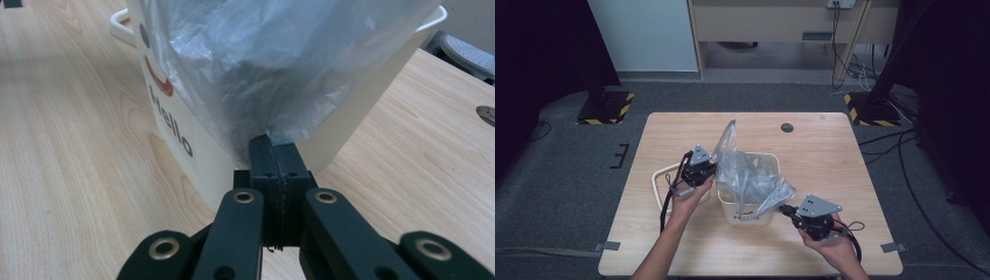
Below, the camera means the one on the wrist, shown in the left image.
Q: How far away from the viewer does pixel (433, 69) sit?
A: roughly 397 mm
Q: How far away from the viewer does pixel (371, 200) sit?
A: roughly 226 mm
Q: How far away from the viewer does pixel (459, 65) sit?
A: roughly 1631 mm
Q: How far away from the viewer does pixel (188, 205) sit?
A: roughly 200 mm
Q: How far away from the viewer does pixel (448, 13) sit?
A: roughly 1178 mm
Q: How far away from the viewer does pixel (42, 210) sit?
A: roughly 184 mm
